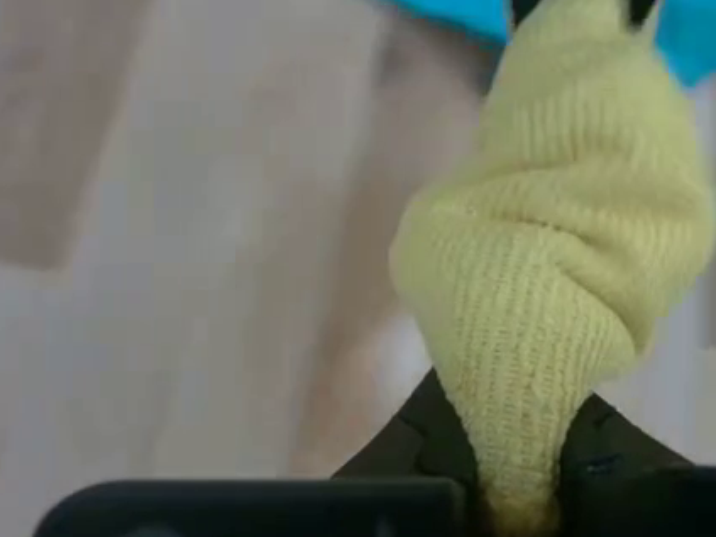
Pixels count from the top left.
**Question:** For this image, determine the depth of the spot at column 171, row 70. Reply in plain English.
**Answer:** About 8.9 inches.

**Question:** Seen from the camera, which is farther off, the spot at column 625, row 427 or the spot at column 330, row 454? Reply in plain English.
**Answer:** It's the spot at column 330, row 454.

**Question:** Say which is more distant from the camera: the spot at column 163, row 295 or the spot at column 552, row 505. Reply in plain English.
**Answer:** The spot at column 163, row 295 is the farther one.

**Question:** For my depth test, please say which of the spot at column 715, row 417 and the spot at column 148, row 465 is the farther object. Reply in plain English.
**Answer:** The spot at column 715, row 417 sits farther back.

